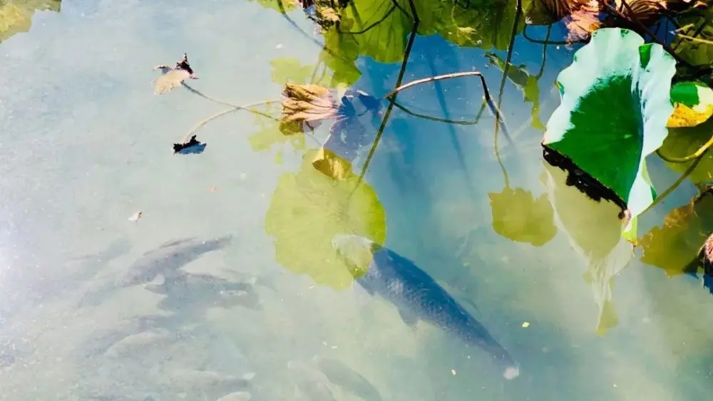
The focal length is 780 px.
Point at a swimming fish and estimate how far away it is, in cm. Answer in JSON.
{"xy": [416, 295], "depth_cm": 144.8}
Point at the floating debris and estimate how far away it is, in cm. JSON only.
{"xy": [173, 75], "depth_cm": 172.3}
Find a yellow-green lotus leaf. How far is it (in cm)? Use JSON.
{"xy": [321, 221], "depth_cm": 154.8}
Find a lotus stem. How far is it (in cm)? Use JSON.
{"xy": [459, 75], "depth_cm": 166.1}
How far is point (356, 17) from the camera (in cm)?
183.2
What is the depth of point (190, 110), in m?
1.70
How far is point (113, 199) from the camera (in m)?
1.58
